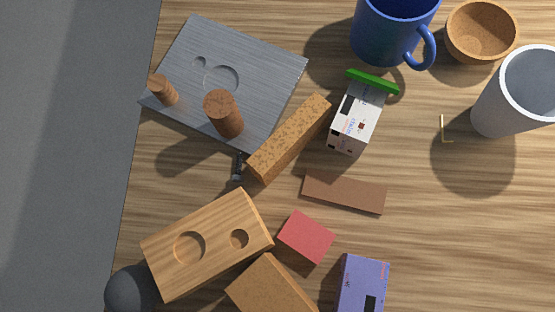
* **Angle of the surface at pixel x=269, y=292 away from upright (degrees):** 90
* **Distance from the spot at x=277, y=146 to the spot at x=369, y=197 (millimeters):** 127
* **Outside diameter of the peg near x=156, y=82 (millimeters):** 24
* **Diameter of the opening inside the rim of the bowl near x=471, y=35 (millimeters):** 75
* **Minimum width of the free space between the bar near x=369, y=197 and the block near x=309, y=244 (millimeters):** 20
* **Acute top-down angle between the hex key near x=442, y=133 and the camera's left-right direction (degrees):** 86
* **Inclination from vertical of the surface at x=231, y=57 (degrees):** 90
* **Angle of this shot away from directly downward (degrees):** 16
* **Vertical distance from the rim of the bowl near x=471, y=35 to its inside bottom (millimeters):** 39
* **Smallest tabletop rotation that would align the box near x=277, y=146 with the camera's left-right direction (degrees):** 46
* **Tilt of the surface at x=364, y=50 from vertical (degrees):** 0
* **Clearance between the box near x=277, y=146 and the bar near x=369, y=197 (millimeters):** 21
